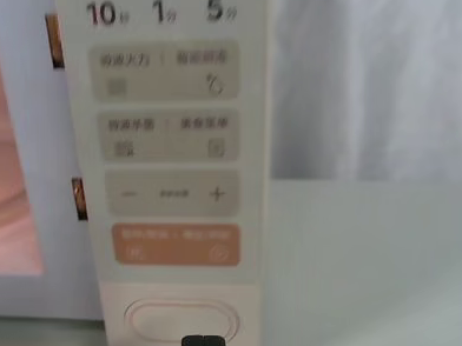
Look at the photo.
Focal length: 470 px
Physically, the orange key is about 0.059 meters in length.
As the crow flies, the orange key at (175, 245) to the plain cream button at (183, 320) is 0.046 meters.
